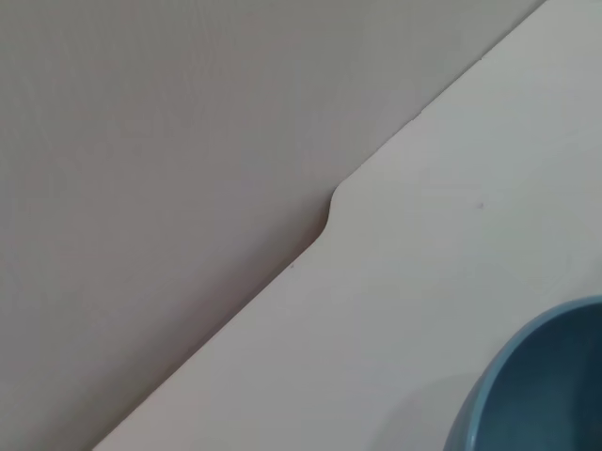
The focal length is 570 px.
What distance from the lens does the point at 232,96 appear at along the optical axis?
1.042 feet

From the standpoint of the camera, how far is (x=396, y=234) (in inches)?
15.79

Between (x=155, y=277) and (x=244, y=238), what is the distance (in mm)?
71

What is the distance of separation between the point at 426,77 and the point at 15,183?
0.343 m

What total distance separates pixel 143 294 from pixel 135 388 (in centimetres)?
6.9

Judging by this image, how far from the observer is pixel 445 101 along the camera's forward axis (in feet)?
1.656

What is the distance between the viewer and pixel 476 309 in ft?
1.140

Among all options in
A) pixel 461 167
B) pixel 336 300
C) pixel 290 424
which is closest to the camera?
pixel 290 424

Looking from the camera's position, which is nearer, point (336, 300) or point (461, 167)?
point (336, 300)

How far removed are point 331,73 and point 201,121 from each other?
0.359 ft

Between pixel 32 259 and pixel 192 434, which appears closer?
pixel 32 259

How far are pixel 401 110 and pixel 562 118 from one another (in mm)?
128

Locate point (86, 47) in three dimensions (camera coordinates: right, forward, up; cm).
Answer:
(-8.8, 24.3, 7.6)

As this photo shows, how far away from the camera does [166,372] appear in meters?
0.374

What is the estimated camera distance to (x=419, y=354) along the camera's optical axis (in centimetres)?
33.1

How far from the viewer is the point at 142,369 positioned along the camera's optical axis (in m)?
0.357

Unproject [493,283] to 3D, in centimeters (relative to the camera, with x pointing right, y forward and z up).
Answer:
(12.4, 36.0, -3.5)

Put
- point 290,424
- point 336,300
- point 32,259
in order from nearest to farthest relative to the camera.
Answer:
point 32,259
point 290,424
point 336,300

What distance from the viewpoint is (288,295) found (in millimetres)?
376

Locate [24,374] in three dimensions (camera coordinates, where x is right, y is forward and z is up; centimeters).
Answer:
(-13.5, 29.1, -7.4)

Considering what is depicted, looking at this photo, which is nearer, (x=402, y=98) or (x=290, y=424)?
(x=290, y=424)

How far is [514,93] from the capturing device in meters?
0.499

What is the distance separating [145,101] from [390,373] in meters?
0.197
